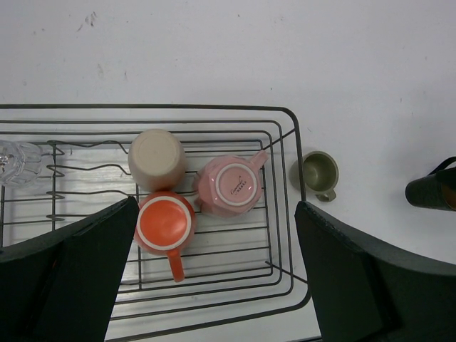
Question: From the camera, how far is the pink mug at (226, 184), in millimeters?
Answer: 309 mm from the camera.

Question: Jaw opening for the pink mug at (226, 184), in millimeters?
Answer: It measures about 76 mm.

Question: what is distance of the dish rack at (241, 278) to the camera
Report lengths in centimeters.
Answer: The depth is 42.7 cm.

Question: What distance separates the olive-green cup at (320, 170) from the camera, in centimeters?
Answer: It's roughly 46.3 cm from the lens.

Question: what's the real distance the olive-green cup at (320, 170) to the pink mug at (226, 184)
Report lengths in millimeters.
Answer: Best guess: 220 mm.

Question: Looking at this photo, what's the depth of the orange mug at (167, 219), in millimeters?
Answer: Approximately 300 mm.

